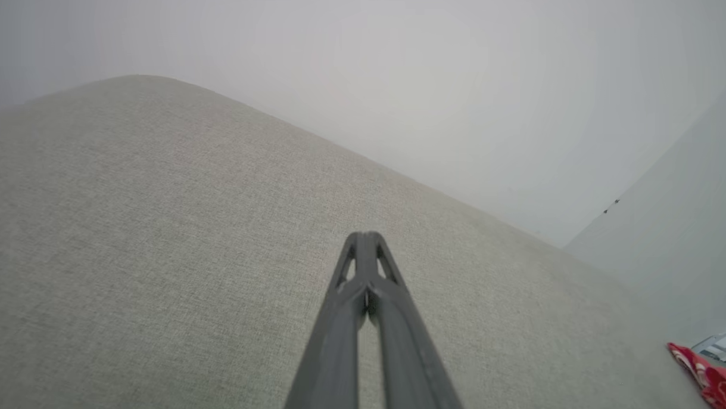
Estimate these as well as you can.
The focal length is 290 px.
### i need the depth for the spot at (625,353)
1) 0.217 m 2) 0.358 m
2) 0.358 m

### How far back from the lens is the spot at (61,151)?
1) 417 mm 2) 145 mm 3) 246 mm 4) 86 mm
3) 246 mm

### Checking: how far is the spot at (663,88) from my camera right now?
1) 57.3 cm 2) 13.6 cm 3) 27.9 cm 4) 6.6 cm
1) 57.3 cm

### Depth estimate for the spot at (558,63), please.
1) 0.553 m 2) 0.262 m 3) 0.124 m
1) 0.553 m

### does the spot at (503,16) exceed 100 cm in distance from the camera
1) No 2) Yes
1) No

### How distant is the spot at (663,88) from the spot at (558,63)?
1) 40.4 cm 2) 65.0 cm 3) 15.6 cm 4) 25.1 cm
4) 25.1 cm

